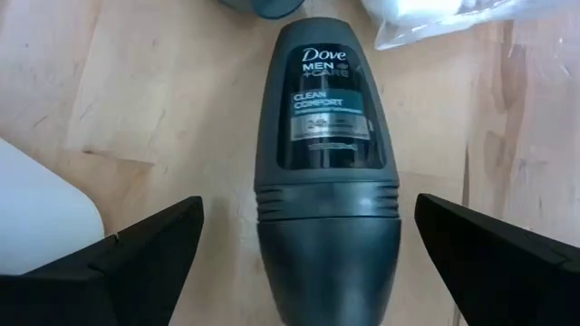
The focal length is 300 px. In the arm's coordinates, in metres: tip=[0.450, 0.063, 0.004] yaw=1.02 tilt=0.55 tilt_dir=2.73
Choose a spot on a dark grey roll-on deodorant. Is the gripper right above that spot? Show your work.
Dark grey roll-on deodorant: pixel (327, 155)
Going straight down, the gripper lands at: (316, 211)
Gap right in the image ≈ 0.003 m
Gap up in the image ≈ 0.015 m
Image right, in the arm's axes = (cos(yaw), sin(yaw)) = (cos(1.02), sin(1.02)) = (0.523, 0.852)
Image up, in the arm's axes = (-sin(yaw), cos(yaw)) = (-0.852, 0.523)
Move = gap right · image right + gap up · image up = 0.003 · (0.523, 0.852) + 0.015 · (-0.852, 0.523) = (-0.011, 0.010) m
New position = tip + move = (0.450, 0.063) + (-0.011, 0.010) = (0.439, 0.073) m
Distance to move = √((-0.011)² + 0.010²) = 0.015 m
Lined up (within 0.02 m)? 0.015 < 0.02, so yes
